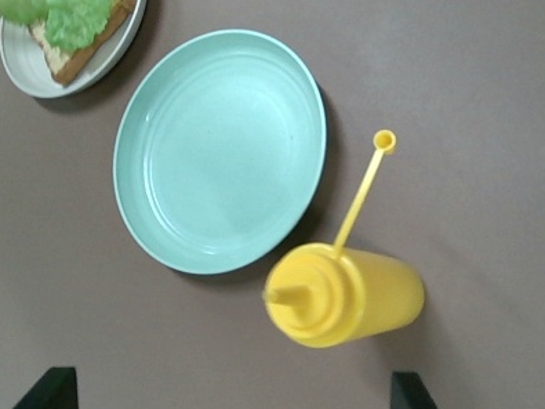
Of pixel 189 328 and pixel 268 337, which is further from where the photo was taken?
pixel 189 328

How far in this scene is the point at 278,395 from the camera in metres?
0.39

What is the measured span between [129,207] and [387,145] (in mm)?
249

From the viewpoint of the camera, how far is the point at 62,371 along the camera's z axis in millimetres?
145

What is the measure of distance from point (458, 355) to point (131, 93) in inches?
14.27

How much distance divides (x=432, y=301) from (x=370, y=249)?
0.180 feet

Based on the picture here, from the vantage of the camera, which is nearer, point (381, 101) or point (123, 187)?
point (381, 101)

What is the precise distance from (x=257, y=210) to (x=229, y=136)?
7.0 cm

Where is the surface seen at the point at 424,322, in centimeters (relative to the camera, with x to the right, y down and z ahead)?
(10.1, 7.8, 35.6)

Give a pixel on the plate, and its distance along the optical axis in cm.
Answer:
[20, 76], 55.1 cm

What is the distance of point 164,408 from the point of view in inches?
17.18

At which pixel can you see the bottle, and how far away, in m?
(347, 293), 0.236 m

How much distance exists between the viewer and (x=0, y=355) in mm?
529

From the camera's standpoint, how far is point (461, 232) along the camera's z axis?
35.4 centimetres

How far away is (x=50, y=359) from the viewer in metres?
0.50

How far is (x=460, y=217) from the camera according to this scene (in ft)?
1.17

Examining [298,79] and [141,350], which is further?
[141,350]

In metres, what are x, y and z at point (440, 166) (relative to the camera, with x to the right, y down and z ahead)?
(0.116, -0.026, 0.366)

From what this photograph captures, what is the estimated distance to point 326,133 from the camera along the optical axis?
408 mm
